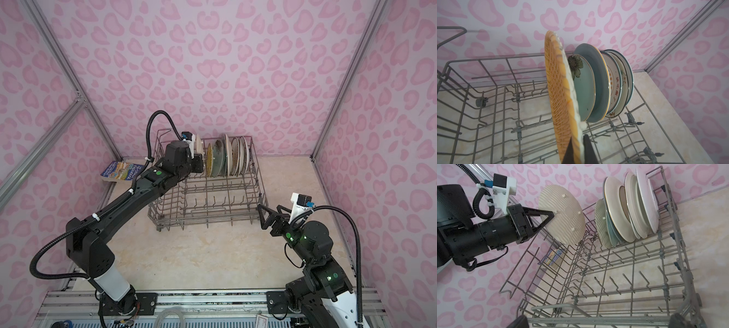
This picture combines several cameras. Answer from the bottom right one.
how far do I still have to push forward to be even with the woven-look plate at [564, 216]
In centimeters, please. About 33.3 cm
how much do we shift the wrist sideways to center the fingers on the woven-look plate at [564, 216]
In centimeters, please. Left: 8.9 cm
